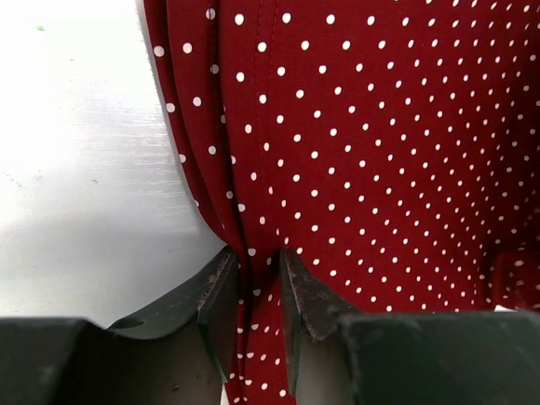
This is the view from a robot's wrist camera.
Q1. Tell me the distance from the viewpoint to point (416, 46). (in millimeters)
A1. ~146 mm.

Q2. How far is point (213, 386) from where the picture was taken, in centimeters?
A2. ~9.4 cm.

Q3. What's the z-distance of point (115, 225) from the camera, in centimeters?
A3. ~12.2 cm.

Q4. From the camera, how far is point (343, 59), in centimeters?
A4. ~13.4 cm.

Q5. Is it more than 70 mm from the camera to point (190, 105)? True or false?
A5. True.

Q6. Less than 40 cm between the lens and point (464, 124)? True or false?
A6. True.

